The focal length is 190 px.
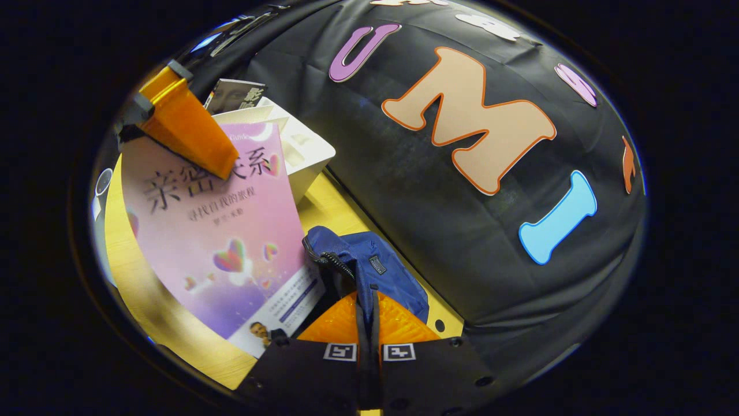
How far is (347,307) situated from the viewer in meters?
0.109

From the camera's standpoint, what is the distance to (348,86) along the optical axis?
1.348 feet

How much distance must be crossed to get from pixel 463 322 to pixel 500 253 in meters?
0.346

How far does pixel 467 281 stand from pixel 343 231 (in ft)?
1.249

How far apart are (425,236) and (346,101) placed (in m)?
0.481

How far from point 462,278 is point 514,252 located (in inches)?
6.75

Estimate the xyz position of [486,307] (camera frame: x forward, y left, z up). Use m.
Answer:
(0.424, -0.368, -0.336)

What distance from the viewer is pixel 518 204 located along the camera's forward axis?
30.6 cm

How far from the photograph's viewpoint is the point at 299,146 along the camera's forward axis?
1.090ft

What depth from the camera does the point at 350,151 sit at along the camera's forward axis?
0.500 meters

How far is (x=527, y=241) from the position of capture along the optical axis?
1.032ft

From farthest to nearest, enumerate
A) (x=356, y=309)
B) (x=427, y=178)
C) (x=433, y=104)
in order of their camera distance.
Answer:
(x=427, y=178) > (x=433, y=104) > (x=356, y=309)

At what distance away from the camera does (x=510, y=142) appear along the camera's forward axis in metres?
0.266

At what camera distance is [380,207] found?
1.688ft

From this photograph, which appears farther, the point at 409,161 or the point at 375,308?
the point at 409,161

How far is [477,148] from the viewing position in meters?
0.312

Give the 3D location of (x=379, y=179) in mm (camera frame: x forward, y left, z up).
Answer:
(481, -27, 102)

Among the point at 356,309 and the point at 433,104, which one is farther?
the point at 433,104

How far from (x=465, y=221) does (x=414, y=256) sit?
0.193 m

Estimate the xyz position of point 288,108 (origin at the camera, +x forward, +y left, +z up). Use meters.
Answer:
(0.511, 0.287, 0.420)

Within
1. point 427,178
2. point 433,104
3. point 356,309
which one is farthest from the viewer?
point 427,178

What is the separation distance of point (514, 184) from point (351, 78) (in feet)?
1.696
